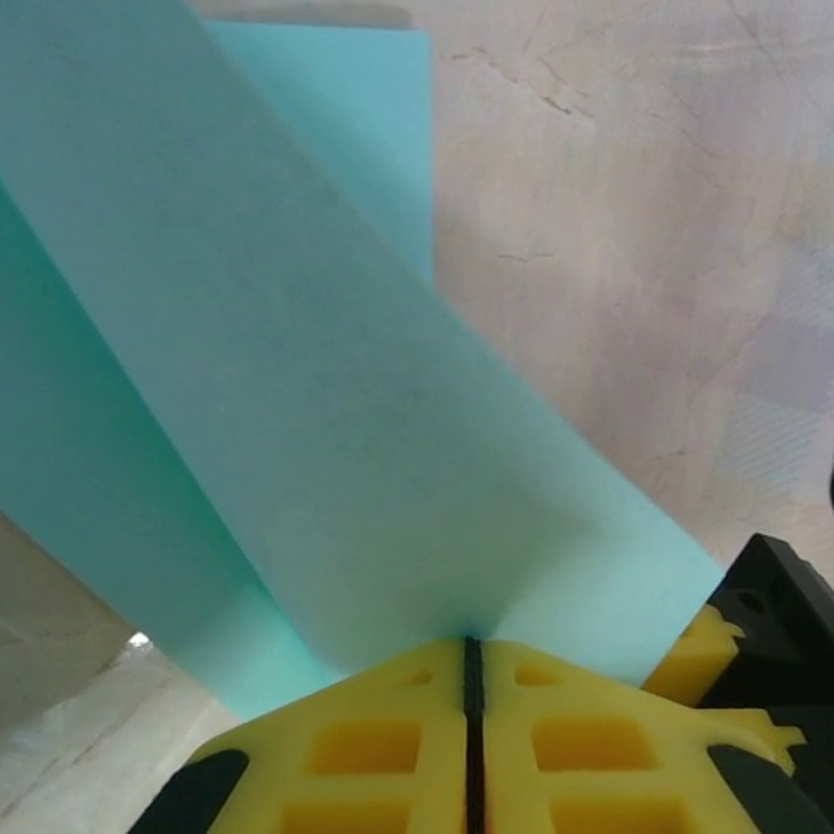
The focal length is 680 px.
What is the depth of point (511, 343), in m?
0.129
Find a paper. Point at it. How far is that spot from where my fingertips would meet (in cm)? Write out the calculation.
Where the fingertips would meet: at (474, 677), depth ≈ 9.3 cm
Paper: at (405, 496), depth ≈ 8.2 cm
Ahead = object depth − fingertip depth = 8.2 − 9.3 = -1.1 cm
Right of the fingertips ≈ -0.8 cm
Down from the fingertips ≈ -2.6 cm
Straight-line distance = √(ahead² + right² + down²) = √((-1.1)² + (-0.8)² + (-2.6)²) = 2.9 cm
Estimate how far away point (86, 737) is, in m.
0.085
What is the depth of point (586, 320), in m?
0.147
